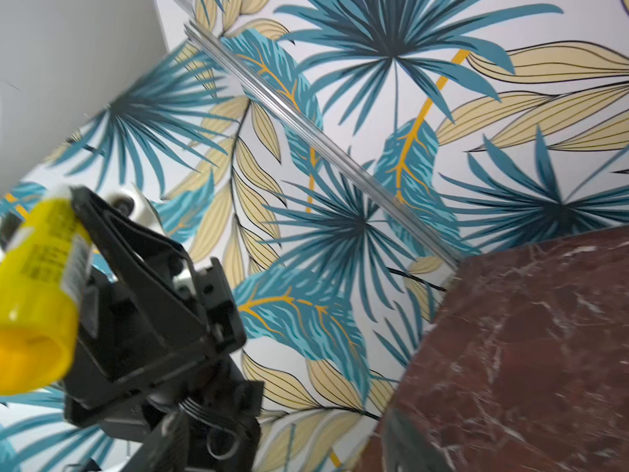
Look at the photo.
[request] Operator question: is the small yellow cylindrical glue stick @ [11, 352] on the right of the gripper? Return a boolean.
[reply] False
[request] Where is the small yellow cylindrical glue stick @ [11, 352] vertically relative to where my hand is pointing, in the wrist camera image? Tell me briefly.
[reply] 28mm up.
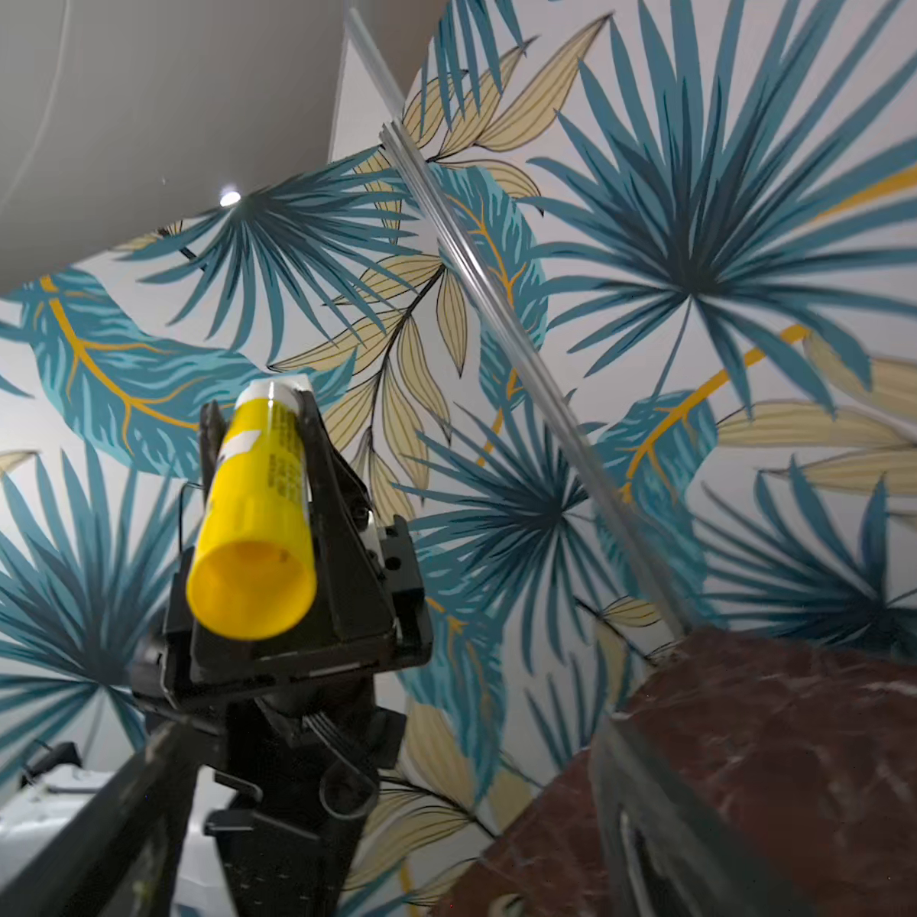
[request] Operator question: is the small yellow cylindrical glue stick @ [251, 578] on the right of the gripper? Return a boolean.
[reply] False
[request] Where is the small yellow cylindrical glue stick @ [251, 578] vertically relative to where my hand is pointing, in the wrist camera image? Tell me briefly.
[reply] 17mm up.
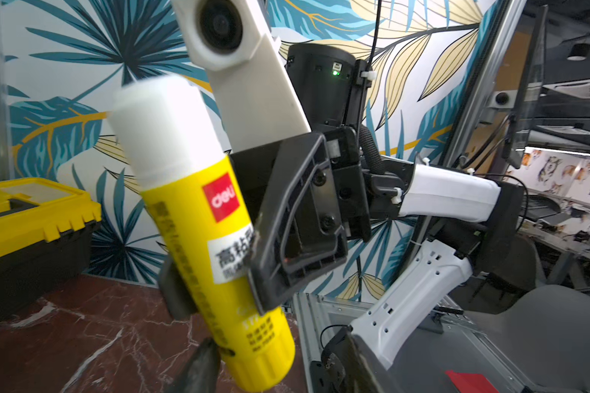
[request] Operator question: is the glue stick @ [159, 120] on the right of the gripper? Return a boolean.
[reply] False
[request] Where is the red logo block @ [219, 190] vertically relative to where my hand is pointing, in the wrist camera image? Tell me briefly.
[reply] 61mm up.
